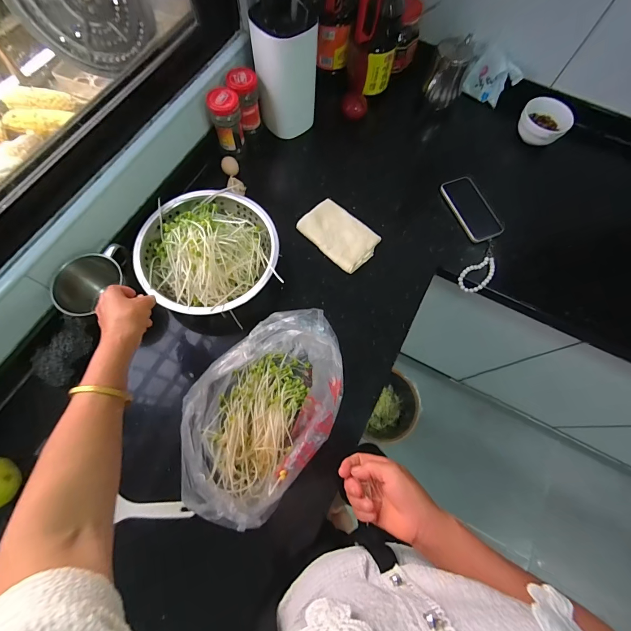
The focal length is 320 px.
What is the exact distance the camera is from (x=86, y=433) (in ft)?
1.016

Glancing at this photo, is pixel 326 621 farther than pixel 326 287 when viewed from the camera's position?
No

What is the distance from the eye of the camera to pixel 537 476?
1330mm

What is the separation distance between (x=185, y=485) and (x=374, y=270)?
516 millimetres

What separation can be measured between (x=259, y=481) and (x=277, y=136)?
2.538 feet

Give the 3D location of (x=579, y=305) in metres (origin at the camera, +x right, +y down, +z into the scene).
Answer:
(0.867, -0.033, 1.060)

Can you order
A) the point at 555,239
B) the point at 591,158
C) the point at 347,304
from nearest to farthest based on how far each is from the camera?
the point at 347,304 < the point at 591,158 < the point at 555,239

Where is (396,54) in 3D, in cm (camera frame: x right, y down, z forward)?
(21.0, -67.5, 83.4)

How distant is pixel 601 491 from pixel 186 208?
1876mm

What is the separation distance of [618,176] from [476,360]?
85.6cm

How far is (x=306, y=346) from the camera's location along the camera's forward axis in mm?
564

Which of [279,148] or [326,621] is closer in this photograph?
[326,621]

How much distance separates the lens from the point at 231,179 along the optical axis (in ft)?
2.347

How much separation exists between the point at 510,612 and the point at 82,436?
37.5 cm

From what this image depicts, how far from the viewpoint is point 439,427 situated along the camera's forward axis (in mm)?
1414

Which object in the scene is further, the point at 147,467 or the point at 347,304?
the point at 347,304

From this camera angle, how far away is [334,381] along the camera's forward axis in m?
0.493

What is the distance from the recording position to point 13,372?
0.571 meters

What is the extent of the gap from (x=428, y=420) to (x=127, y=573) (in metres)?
1.231

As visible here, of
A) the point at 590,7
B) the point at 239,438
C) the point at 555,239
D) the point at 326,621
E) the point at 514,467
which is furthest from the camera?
the point at 514,467

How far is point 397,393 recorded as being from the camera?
1233 mm

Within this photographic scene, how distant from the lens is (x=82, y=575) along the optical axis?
225 mm

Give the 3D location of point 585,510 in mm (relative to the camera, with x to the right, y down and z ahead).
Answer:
(1124, 811, 1340)
